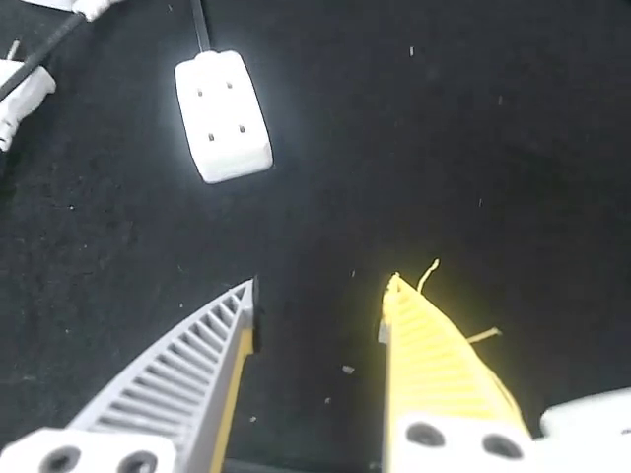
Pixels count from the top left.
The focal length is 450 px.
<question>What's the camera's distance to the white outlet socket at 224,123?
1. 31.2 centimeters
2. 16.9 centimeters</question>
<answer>2</answer>
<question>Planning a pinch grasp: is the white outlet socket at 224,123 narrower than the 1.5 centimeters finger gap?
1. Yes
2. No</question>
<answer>2</answer>
